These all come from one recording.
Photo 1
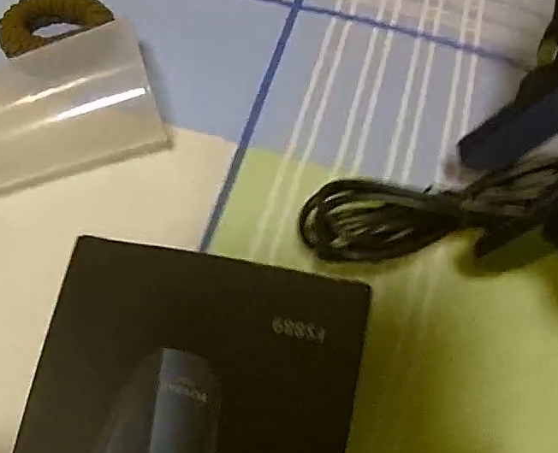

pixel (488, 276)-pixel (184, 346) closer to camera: pixel (184, 346)
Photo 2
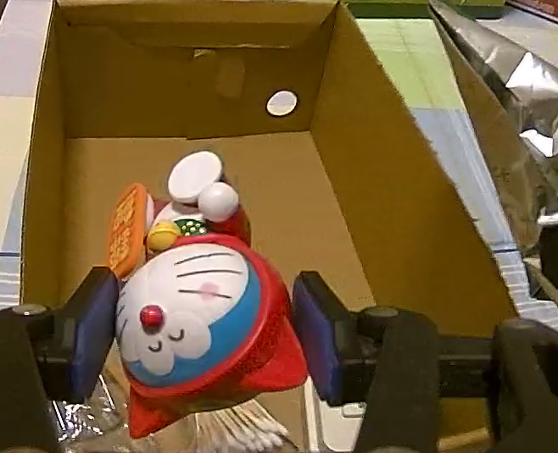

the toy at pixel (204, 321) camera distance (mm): 135
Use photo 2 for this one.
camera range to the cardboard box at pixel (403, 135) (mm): 373
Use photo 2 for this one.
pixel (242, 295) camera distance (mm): 140
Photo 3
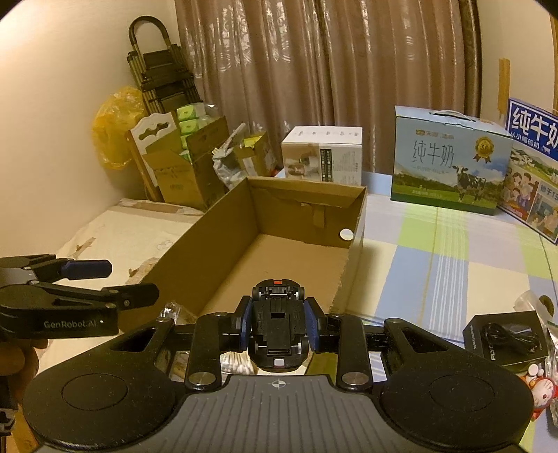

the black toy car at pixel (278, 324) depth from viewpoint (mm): 123
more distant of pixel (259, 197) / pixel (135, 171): pixel (135, 171)
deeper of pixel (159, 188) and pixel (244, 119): pixel (244, 119)
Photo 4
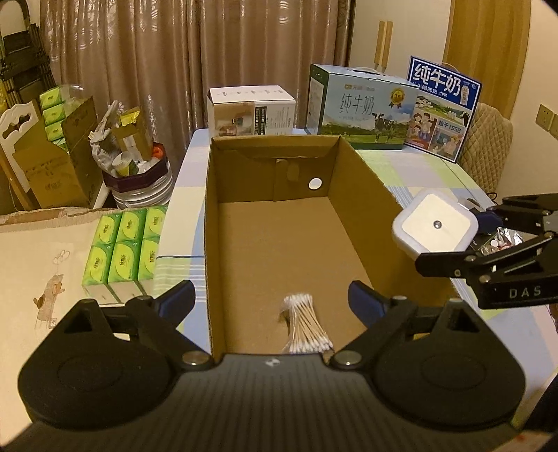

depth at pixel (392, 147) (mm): 669
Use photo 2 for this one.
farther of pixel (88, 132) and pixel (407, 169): pixel (88, 132)
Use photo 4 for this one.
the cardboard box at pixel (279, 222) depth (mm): 432
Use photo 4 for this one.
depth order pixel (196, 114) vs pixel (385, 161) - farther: pixel (196, 114)
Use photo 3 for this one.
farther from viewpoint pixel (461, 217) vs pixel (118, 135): pixel (118, 135)
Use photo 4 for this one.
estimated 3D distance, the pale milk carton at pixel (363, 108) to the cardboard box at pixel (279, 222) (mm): 378
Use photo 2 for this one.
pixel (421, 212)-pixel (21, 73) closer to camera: pixel (421, 212)
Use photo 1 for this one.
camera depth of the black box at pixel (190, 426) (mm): 131
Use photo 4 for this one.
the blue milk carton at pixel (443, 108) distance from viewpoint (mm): 585
